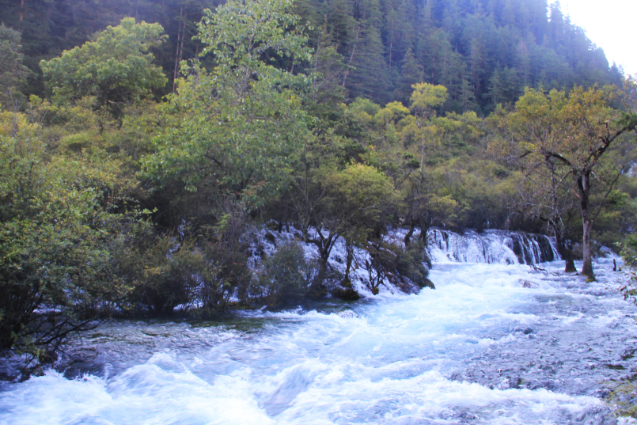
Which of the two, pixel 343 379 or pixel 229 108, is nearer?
pixel 343 379

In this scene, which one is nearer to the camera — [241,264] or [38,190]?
[38,190]

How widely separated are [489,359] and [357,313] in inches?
188

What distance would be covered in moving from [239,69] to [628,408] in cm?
1497

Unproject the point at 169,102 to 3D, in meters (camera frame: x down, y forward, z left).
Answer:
(-4.66, 17.77, 6.30)

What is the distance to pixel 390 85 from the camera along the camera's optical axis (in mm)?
67490

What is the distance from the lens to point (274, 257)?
1391 cm

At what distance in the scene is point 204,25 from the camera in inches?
660

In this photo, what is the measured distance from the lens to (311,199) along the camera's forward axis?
16.8 metres

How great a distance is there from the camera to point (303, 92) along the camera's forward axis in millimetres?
22255

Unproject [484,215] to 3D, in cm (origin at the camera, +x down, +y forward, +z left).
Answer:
(18, 3042, -1123)

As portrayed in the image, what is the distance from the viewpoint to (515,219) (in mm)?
30408

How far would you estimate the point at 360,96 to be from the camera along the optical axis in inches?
2097

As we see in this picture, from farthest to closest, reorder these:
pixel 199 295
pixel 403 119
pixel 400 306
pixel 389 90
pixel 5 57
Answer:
pixel 389 90
pixel 403 119
pixel 5 57
pixel 400 306
pixel 199 295

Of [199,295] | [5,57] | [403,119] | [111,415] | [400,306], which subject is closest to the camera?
[111,415]

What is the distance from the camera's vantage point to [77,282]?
6.80 m

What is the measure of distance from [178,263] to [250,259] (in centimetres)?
318

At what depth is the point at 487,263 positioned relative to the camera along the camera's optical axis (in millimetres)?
25582

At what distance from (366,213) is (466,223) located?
51.1 feet

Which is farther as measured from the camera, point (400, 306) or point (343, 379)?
point (400, 306)

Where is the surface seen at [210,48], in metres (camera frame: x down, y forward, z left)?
(-6.24, 16.04, 4.13)

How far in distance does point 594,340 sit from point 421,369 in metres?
4.89

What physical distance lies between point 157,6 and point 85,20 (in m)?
5.73
